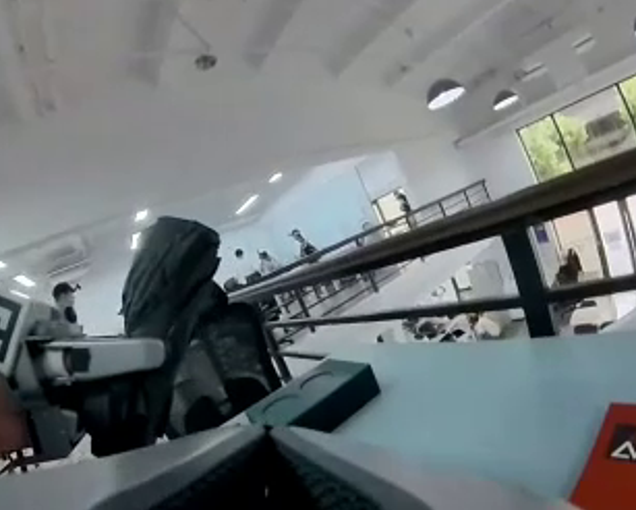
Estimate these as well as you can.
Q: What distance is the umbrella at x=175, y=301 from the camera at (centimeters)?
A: ~25.0 cm
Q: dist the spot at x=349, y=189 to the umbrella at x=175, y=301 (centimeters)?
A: ~556.6 cm
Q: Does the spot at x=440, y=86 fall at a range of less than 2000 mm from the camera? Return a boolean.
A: False
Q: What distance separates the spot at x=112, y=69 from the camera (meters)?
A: ~2.532 m
